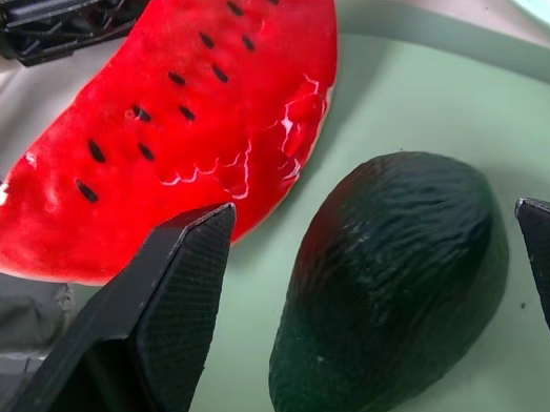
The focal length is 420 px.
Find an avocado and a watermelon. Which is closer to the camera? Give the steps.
Avocado: pixel (398, 281), depth ≈ 9.7 cm
Watermelon: pixel (202, 115), depth ≈ 15.2 cm
Comparison: 9.7 < 15.2
Closer: avocado
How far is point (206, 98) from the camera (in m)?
0.152
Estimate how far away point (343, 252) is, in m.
0.104
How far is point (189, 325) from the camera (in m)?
0.074
